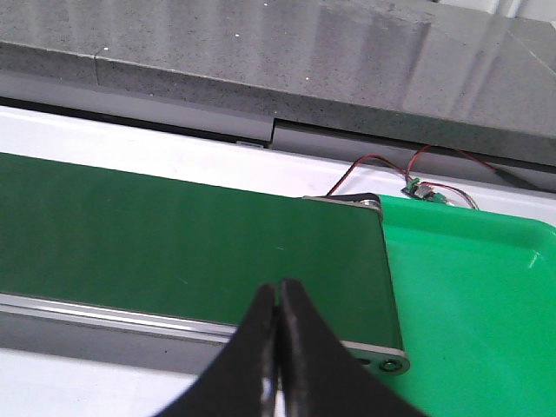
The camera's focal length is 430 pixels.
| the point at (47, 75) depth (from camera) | 53 centimeters |
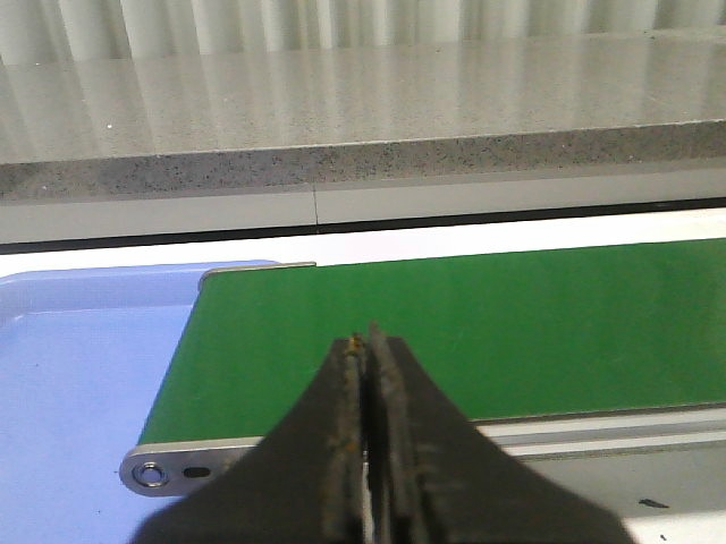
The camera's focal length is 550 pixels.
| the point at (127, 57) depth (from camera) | 98 centimeters |
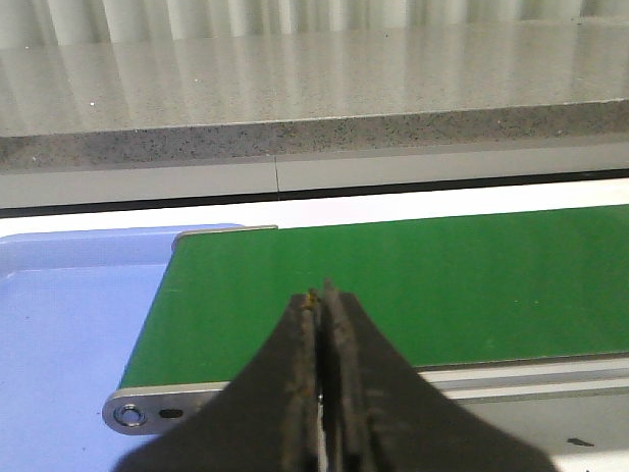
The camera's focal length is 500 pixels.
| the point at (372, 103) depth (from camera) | 55 centimeters |
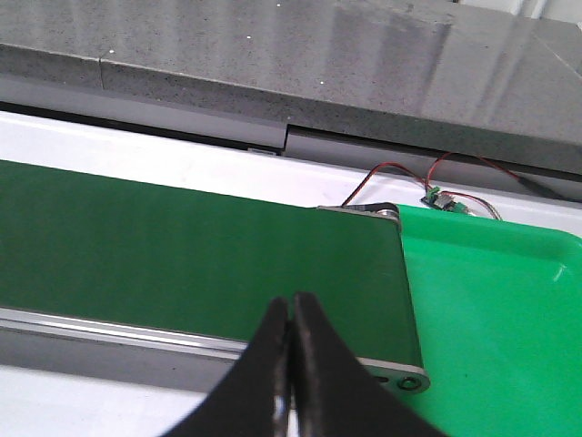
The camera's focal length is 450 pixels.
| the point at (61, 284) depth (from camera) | 31 centimeters |
